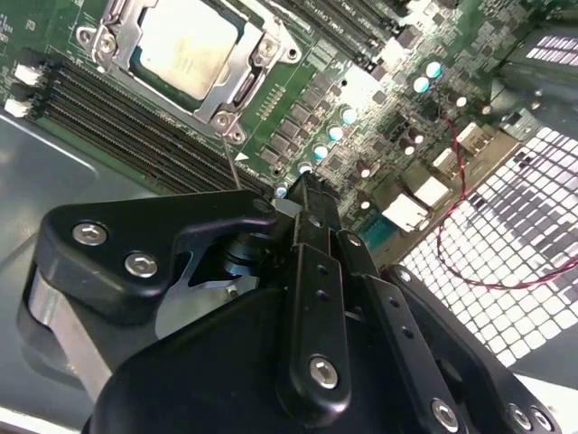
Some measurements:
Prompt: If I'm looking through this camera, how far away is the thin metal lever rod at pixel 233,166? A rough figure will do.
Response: Roughly 22 centimetres

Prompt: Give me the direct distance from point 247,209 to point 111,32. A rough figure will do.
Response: Roughly 14 centimetres

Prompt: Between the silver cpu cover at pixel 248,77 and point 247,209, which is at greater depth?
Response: The silver cpu cover at pixel 248,77

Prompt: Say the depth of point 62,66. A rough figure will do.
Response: Roughly 19 centimetres

